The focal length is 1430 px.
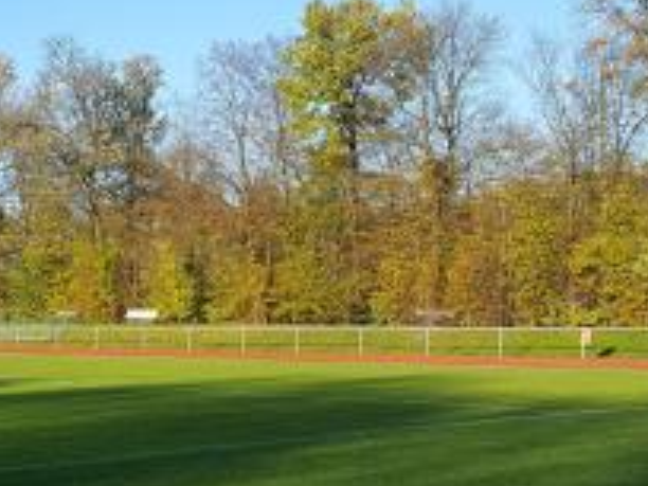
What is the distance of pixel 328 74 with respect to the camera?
203 feet

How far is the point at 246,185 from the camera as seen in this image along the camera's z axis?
64070 mm

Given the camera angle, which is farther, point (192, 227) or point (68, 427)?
point (192, 227)

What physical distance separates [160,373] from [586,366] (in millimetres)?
10322

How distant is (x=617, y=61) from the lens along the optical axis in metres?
53.2

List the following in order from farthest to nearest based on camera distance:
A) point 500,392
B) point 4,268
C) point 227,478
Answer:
point 4,268
point 500,392
point 227,478

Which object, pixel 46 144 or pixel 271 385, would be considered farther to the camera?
pixel 46 144

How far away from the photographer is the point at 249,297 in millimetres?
57842

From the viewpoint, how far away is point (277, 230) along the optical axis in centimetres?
5887

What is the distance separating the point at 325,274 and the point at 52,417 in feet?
117

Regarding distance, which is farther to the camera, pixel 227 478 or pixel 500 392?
pixel 500 392

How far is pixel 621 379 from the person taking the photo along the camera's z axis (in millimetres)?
30223

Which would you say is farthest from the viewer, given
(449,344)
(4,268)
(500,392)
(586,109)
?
(4,268)

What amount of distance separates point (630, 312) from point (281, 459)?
32526 millimetres

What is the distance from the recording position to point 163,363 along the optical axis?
40.3m

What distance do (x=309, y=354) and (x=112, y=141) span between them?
94.1 ft

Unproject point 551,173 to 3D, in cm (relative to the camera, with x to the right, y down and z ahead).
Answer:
(848, -262, 5540)

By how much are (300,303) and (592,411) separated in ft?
115

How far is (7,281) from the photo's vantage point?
219ft

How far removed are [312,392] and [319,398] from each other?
1.77m

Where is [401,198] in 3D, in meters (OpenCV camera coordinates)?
(3.11, -1.80, 59.09)

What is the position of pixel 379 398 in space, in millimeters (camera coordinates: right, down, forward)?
(955, 2736, 25351)

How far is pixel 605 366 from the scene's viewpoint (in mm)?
35504
